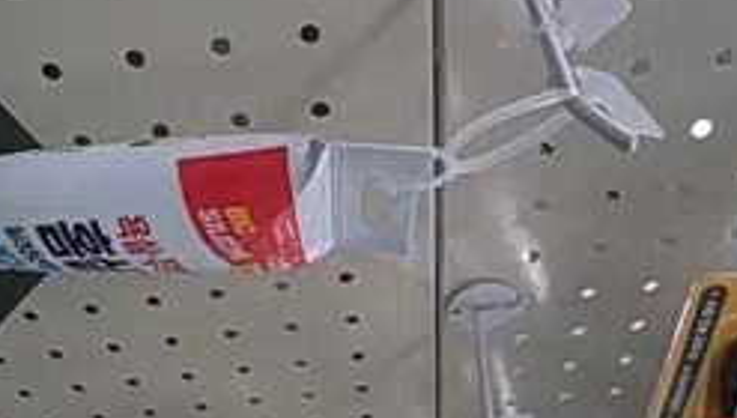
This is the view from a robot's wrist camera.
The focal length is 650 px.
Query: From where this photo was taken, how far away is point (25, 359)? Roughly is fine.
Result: 30 centimetres
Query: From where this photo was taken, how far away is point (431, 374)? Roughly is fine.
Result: 34 centimetres
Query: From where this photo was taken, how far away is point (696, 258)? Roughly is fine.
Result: 30 centimetres
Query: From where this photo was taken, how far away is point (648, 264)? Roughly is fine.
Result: 30 centimetres
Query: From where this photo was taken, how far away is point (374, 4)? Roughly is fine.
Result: 21 centimetres
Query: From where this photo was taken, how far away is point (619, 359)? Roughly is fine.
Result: 35 centimetres
